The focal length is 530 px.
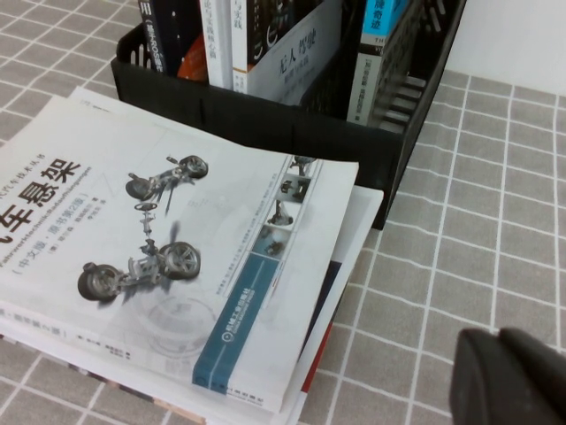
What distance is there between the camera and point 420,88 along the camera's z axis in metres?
0.600

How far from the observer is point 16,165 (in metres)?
0.397

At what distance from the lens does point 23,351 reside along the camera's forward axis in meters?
0.362

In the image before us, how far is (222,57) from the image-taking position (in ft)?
1.323

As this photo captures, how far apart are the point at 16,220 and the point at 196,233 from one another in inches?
4.72

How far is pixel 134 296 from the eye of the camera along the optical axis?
330mm

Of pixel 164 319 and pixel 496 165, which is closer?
pixel 164 319

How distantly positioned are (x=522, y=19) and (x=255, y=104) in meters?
0.338

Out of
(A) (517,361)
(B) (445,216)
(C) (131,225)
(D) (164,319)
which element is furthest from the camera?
(B) (445,216)

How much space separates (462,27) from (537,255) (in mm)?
281

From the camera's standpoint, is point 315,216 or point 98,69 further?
point 98,69

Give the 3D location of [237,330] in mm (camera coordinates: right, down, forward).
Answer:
(-26, 63, 319)

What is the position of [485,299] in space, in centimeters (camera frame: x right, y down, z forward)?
(15.8, 5.8, 41.9)

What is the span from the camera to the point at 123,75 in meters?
0.454

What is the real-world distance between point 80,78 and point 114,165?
219 mm

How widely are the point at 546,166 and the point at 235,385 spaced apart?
39.4 cm

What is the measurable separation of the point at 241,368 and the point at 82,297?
0.351 feet

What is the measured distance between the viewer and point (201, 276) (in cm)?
34.3

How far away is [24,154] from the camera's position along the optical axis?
0.405 m

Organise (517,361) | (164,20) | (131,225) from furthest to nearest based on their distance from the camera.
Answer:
(164,20), (131,225), (517,361)

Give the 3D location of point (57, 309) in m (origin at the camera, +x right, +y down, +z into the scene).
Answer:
(-0.133, 0.050, 0.321)

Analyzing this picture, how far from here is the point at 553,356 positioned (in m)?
0.100
